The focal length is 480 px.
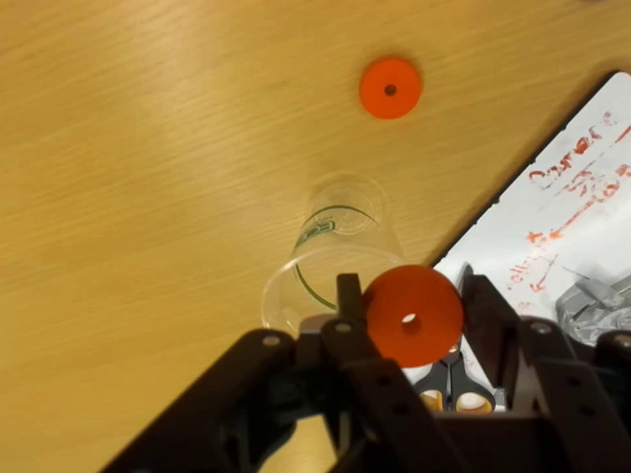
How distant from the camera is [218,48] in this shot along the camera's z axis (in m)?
0.292

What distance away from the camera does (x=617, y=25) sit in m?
0.272

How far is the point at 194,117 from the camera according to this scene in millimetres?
317

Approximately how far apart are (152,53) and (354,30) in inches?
4.84

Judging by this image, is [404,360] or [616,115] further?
[616,115]

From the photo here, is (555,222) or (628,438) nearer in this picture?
(628,438)

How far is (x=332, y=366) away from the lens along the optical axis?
4.33 inches

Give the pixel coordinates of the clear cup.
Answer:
(363, 259)

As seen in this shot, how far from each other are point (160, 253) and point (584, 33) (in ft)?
1.059

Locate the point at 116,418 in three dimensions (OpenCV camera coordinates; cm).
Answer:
(-20.6, 18.8, 50.1)

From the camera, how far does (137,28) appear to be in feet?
0.948

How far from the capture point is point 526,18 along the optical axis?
273 mm

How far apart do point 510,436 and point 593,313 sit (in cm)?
33.5

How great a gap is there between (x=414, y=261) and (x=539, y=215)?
0.095 meters

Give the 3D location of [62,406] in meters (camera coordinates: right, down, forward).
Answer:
(-0.258, 0.174, 0.497)

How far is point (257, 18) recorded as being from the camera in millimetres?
281

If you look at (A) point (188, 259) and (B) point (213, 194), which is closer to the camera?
(B) point (213, 194)

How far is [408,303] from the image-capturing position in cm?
16.7
